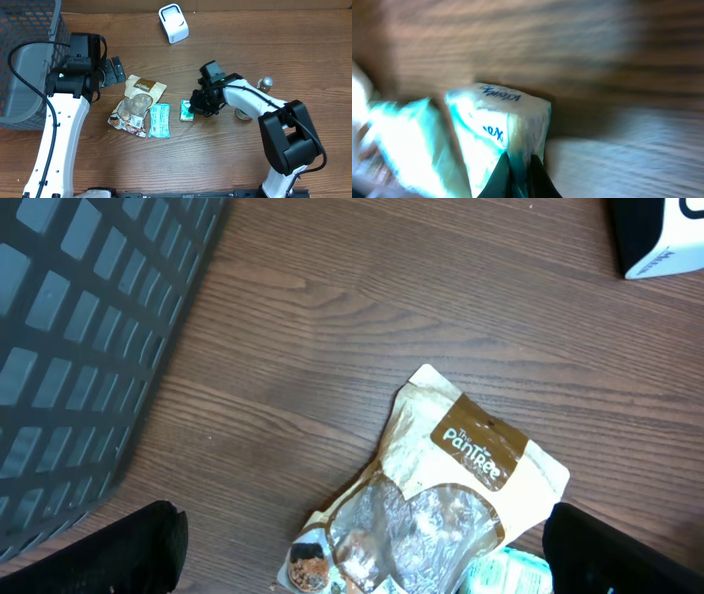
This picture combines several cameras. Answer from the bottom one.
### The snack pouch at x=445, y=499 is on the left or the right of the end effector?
right

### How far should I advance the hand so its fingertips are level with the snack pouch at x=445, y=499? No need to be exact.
0.15 m

